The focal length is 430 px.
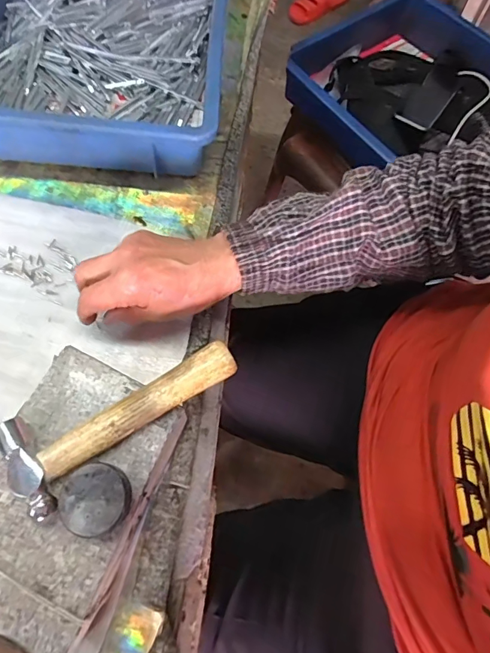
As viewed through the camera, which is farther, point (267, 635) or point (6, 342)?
point (267, 635)

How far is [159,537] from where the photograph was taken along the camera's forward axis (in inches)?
12.51

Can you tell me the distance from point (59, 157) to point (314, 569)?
1.507 feet

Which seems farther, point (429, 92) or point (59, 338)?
point (429, 92)

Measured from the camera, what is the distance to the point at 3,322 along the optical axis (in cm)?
36.1

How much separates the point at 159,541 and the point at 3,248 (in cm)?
28.7

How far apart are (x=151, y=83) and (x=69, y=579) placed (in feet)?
1.51

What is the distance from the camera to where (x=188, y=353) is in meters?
0.37

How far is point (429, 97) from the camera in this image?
2.134 feet

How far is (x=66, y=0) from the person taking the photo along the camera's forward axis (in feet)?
1.55

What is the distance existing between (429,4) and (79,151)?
619 millimetres

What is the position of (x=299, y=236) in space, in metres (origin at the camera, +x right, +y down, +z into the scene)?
(0.039, -0.069, 0.315)

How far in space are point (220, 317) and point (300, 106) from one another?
43.1cm

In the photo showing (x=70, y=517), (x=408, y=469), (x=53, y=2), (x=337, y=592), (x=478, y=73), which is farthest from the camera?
(x=478, y=73)

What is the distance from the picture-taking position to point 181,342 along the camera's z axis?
14.48 inches

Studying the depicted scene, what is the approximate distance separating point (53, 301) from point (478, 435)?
1.093 ft

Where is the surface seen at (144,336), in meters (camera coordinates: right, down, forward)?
(-0.088, 0.006, 0.370)

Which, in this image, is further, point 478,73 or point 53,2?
point 478,73

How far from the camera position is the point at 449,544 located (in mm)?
289

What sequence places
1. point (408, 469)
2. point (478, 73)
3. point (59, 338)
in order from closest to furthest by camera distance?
1. point (408, 469)
2. point (59, 338)
3. point (478, 73)

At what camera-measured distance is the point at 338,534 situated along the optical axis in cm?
43.5

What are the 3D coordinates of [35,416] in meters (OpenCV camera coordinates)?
(-0.139, 0.057, 0.285)

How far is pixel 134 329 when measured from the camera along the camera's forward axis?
37.0 centimetres
